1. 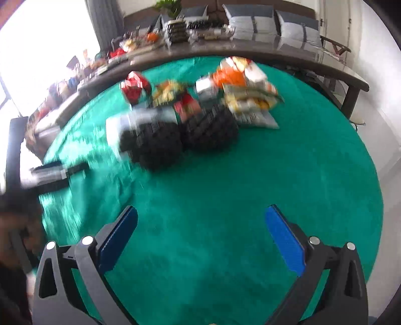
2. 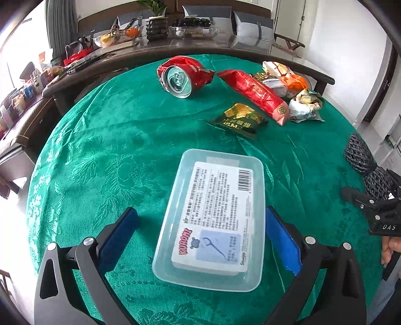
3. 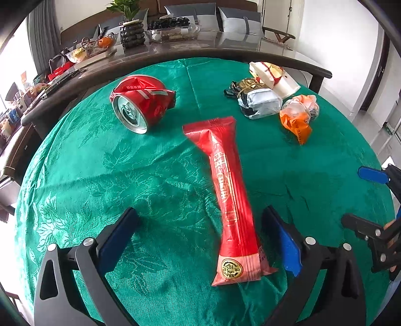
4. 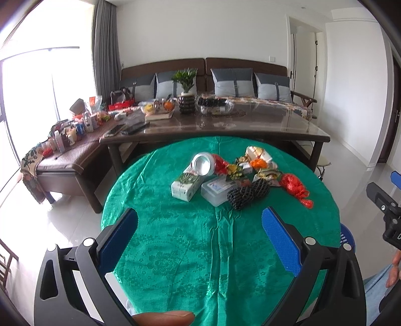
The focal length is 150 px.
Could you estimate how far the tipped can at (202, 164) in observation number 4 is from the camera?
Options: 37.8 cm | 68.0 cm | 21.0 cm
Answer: 37.8 cm
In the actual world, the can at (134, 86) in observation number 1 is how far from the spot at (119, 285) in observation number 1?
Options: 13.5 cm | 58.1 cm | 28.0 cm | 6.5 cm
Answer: 28.0 cm
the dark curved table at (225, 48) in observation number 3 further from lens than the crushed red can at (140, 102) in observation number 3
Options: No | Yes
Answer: Yes
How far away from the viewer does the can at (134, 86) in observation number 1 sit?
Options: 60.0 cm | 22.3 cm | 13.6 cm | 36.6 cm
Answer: 22.3 cm
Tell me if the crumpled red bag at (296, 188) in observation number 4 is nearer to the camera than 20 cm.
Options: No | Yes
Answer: No
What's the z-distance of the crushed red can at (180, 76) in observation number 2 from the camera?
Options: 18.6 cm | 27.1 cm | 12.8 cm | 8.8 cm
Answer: 18.6 cm
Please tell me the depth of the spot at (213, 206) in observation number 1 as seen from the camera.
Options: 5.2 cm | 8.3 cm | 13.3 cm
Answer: 13.3 cm
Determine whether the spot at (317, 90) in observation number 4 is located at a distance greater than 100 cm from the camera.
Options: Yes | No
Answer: Yes
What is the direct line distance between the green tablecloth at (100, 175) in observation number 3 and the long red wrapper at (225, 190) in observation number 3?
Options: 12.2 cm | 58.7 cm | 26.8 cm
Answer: 12.2 cm
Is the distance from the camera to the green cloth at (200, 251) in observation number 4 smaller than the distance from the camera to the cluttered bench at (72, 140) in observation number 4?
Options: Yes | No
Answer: Yes
